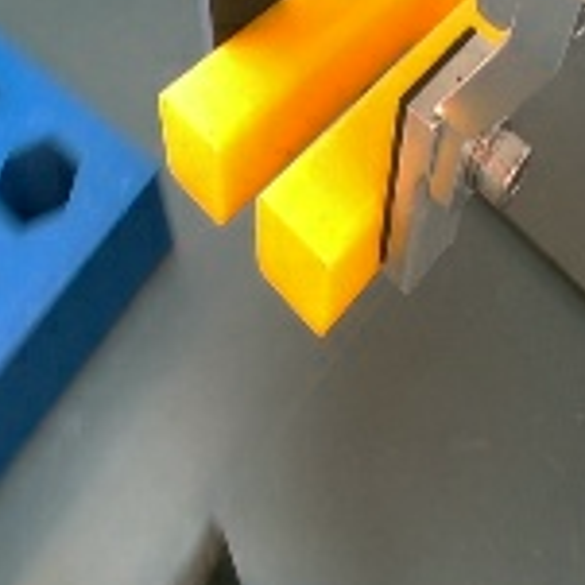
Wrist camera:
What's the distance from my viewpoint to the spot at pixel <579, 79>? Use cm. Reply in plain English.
Seen from the camera, the spot at pixel <579, 79> lies at a depth of 31.2cm.
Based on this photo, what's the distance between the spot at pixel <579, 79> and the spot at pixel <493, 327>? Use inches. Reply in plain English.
Straight-line distance, the spot at pixel <579, 79> to the spot at pixel <493, 327>: 4.2in.
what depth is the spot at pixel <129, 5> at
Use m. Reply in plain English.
The depth of the spot at pixel <129, 5> is 0.425m.
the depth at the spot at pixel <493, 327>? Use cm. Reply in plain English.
The camera is separated from the spot at pixel <493, 327> by 32.3cm.
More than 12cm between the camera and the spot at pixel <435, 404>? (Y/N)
Y
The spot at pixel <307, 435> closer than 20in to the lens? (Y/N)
Y
